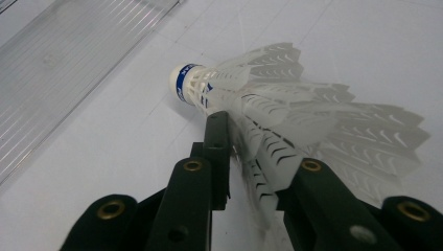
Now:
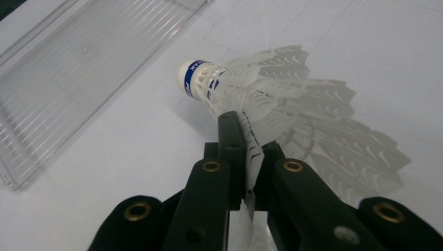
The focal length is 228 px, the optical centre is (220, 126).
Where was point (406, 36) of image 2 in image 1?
[395, 33]
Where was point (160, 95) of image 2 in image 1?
[128, 107]
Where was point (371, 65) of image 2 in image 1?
[358, 66]
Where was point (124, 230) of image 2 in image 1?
on the gripper
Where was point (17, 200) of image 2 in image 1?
out of view
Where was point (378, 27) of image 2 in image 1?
[364, 24]
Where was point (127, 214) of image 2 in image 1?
on the gripper
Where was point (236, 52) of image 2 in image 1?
[211, 56]
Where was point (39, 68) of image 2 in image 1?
out of view
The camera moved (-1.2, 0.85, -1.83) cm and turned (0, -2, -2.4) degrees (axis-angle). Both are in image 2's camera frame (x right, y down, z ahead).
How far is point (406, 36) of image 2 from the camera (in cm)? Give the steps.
Same point in image 1: (395, 33)
Lens distortion: small
With the camera's turn undone = (395, 33) rotated by (0, 2, 2.4) degrees = (412, 38)
Disparity in x = 412 − 406 = 6 px, too small to triangulate
Depth ≈ 16.1 cm
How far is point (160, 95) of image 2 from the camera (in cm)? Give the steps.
Same point in image 1: (128, 107)
Lens distortion: small
With the camera's turn undone = (128, 107) rotated by (0, 2, 2.4) degrees = (138, 104)
Disparity in x = 138 − 160 = -22 px
Pixels from centre = 138 − 220 = -82 px
Depth = (focal length × move right − pixels from centre × move ahead) / disparity = (228 × (-1.2) − (-82) × (-1.83)) / (-22) = (-273.6 − 150.06) / (-22) = -423.66 / (-22) = 19.3 cm
